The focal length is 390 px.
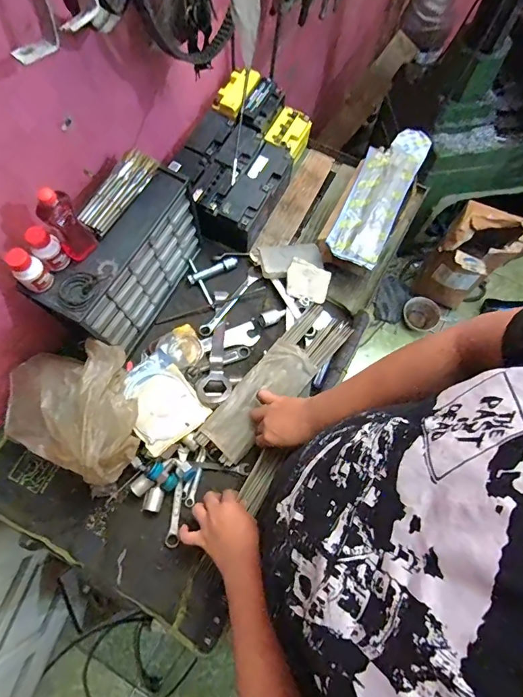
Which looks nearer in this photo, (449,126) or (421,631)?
(421,631)

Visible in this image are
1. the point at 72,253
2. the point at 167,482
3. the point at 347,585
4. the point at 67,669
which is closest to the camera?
the point at 347,585

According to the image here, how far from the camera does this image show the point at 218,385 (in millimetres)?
712

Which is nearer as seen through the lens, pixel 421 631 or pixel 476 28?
pixel 421 631

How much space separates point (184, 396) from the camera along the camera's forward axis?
2.286 feet

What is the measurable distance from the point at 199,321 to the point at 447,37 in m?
1.749

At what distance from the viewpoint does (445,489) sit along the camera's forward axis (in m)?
0.251

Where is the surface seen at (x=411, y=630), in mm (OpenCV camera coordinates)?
(84, 159, 218)

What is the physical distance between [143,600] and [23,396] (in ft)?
1.278

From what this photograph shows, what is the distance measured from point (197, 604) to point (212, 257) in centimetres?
63.4

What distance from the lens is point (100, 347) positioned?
0.616 meters

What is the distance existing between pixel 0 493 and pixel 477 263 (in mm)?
1370

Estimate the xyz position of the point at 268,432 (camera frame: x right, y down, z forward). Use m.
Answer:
(0.012, 0.133, 0.615)

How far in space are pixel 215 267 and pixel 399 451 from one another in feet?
1.917

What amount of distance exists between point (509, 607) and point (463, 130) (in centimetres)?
138.6

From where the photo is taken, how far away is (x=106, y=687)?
117.5 centimetres

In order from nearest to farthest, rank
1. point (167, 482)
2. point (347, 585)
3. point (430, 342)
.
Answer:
point (347, 585) < point (430, 342) < point (167, 482)

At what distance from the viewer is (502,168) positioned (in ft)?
4.018

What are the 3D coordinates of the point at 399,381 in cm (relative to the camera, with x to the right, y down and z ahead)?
(17.4, 4.2, 48.9)

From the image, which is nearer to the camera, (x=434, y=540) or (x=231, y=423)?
(x=434, y=540)

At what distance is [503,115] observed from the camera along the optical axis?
1.158 m

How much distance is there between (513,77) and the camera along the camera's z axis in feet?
3.520

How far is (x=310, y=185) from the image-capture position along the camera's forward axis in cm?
89.6
